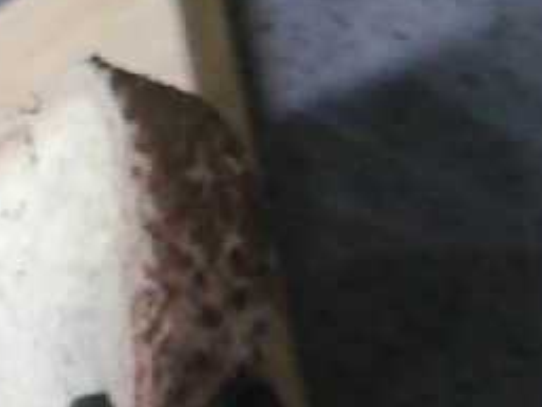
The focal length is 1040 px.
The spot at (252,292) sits 11.5 cm from the camera.
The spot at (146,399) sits 10.0 cm from the camera.
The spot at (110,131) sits 11.8 cm from the camera.
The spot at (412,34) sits 18.9 cm from the camera.
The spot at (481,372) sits 16.5 cm from the camera.
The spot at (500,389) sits 16.3 cm from the camera.
